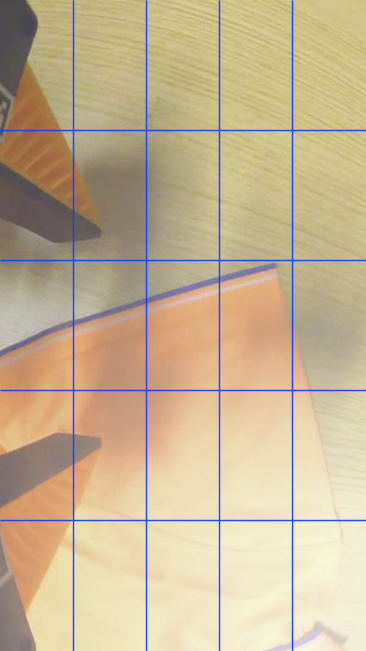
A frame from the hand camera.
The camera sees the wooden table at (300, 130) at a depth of 16 cm.
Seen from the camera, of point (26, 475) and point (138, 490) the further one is point (138, 490).
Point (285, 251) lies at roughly 17 cm from the camera.
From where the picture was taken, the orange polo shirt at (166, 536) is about 17 cm away.
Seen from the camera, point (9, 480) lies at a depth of 10 cm.
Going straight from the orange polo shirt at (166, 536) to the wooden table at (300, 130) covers 21 cm.
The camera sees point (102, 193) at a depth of 16 cm.
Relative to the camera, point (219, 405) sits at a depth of 17 cm.
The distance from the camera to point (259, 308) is 17 cm.
